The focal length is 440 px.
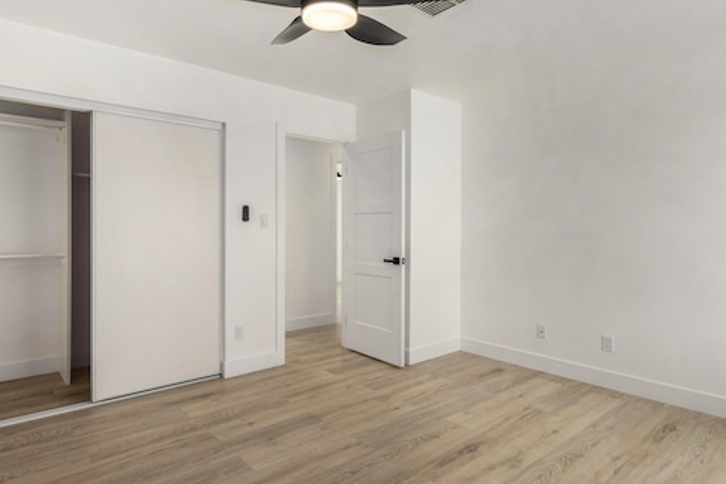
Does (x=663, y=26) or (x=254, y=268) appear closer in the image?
(x=663, y=26)

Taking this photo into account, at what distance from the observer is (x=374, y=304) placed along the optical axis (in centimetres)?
436

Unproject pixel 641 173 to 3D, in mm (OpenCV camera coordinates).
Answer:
(2085, -524, 3456)

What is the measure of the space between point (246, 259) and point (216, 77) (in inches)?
61.9

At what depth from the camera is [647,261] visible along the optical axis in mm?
3455

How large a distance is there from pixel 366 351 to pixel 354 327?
279mm

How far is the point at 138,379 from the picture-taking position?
3269 millimetres

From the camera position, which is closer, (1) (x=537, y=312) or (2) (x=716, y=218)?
(2) (x=716, y=218)

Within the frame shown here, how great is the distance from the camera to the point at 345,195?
4639 millimetres

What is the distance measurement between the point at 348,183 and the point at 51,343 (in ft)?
10.3

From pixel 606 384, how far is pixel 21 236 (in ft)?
16.4

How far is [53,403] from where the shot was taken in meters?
3.10

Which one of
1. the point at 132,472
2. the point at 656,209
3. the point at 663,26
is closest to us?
the point at 132,472

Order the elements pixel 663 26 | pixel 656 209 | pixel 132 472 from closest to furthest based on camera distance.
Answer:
pixel 132 472 < pixel 663 26 < pixel 656 209

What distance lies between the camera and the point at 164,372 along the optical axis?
11.1 ft

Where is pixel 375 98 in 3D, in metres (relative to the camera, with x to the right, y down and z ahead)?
(0.11, -1.43, 4.36)

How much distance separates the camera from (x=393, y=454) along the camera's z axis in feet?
8.29

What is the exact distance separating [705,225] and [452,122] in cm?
228

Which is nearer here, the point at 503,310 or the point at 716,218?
the point at 716,218

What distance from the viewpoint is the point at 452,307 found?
4609 mm

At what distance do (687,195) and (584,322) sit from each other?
1226 millimetres

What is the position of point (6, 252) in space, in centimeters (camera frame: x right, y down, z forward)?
(-302, 9, 353)

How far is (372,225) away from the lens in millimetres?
4349
